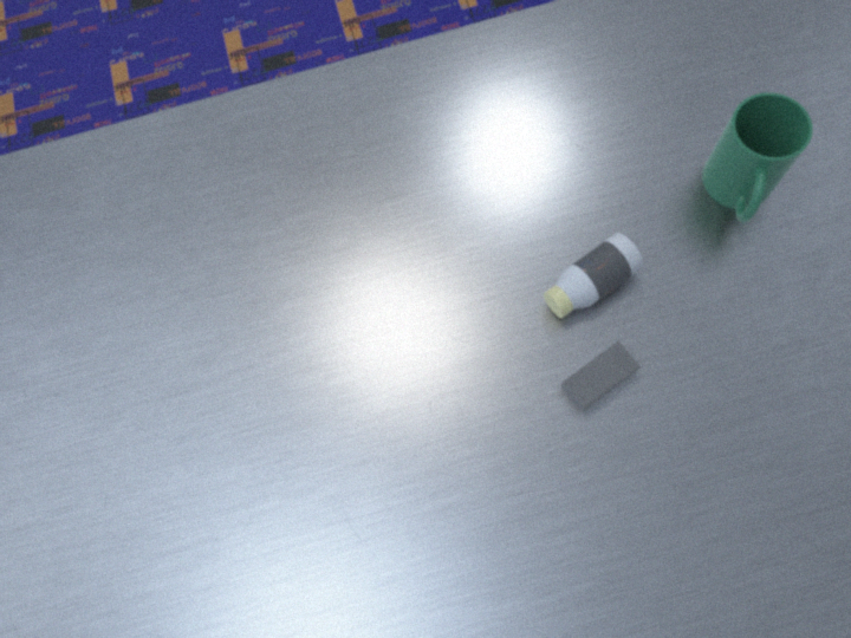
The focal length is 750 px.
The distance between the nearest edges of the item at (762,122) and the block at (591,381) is 0.169 m.
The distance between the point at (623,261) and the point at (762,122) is 0.201 m.
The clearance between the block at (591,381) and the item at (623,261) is 0.044 m.
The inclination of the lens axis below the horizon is 71°.
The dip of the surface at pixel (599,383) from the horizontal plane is 0°.
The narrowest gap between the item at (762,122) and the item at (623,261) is 0.102 m.
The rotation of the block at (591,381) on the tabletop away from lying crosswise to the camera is 35°.
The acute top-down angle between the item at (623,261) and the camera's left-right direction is 36°.
